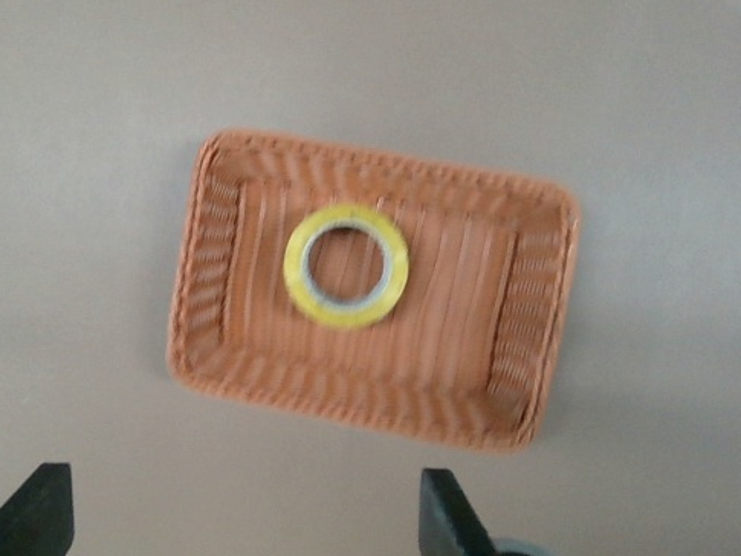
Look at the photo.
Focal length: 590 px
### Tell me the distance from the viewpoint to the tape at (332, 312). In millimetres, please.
551

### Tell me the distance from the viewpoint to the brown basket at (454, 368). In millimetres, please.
588

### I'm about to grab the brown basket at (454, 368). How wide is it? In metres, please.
0.243

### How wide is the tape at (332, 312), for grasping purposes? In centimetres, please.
11.5

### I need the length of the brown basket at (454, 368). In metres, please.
0.343

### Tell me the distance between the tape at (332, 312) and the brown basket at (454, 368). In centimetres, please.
14.3

